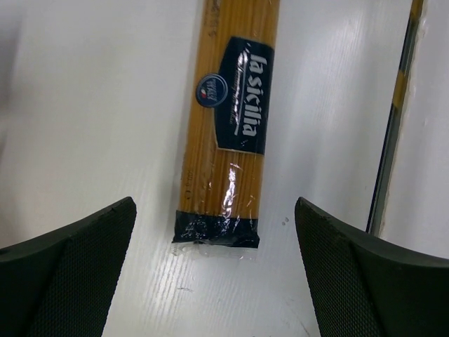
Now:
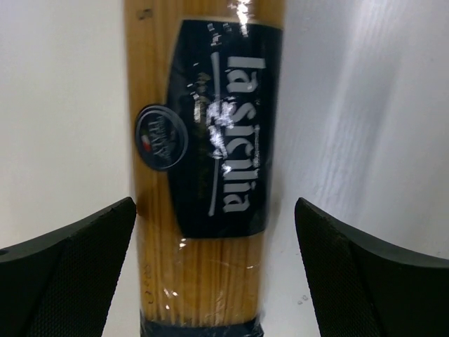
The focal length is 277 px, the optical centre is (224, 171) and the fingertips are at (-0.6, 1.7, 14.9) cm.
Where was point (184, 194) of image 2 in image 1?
[222, 120]
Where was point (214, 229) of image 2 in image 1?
[236, 144]
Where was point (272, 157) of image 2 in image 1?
[268, 113]
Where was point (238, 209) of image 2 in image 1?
[250, 134]
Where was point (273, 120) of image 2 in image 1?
[269, 92]
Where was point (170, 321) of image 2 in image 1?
[201, 210]
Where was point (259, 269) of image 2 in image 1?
[259, 182]
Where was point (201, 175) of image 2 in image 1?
[232, 110]
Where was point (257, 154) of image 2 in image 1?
[261, 105]
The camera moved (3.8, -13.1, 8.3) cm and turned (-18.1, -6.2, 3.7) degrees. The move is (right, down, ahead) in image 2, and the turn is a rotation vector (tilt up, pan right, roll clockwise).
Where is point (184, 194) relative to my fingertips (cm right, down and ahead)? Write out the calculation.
Same point in image 1: (222, 120)
Lens distortion: small
Without the rotation = (222, 120) rotated by (18.1, 6.2, -3.7) degrees = (247, 19)
Parallax in y = 19 - 194 = -175 px
Pixels from centre = 19 - 171 = -152 px
Depth = (focal length · move down - pixels from centre · move ahead) / parallax = (277 · (-13.1) - (-152) · 8.3) / (-175) = (-3628.7 - (-1261.6)) / (-175) = -2367.1 / (-175) = 13.5 cm
Right of the camera = (x - centre x) · depth / focal length = (184 - 224) · 13.5 / 277 = -1.9 cm
Down from the camera = (y - centre y) · depth / focal length = (194 - 171) · 13.5 / 277 = 1.1 cm
Offset = (right, down, depth) - fingertips = (-1.9, 1.1, 13.5) - (-0.6, 1.7, 14.9) = (-1.3, -0.6, -1.4) cm
Between the fingers? maybe
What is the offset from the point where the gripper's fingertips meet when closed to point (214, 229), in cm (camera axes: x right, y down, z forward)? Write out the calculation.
Same point in image 1: (236, 144)
Lens distortion: small
Without the rotation = (236, 144) rotated by (18.1, 6.2, -3.7) degrees = (264, 47)
Parallax in y = 47 - 229 = -182 px
Pixels from centre = 47 - 171 = -124 px
Depth = (focal length · move down - pixels from centre · move ahead) / parallax = (277 · (-13.1) - (-124) · 8.3) / (-182) = (-3628.7 - (-1029.2)) / (-182) = -2599.5 / (-182) = 14.3 cm
Right of the camera = (x - centre x) · depth / focal length = (214 - 224) · 14.3 / 277 = -0.5 cm
Down from the camera = (y - centre y) · depth / focal length = (229 - 171) · 14.3 / 277 = 3.0 cm
Offset = (right, down, depth) - fingertips = (-0.5, 3.0, 14.3) - (-0.6, 1.7, 14.9) = (0.1, 1.3, -0.6) cm
Between the fingers? yes
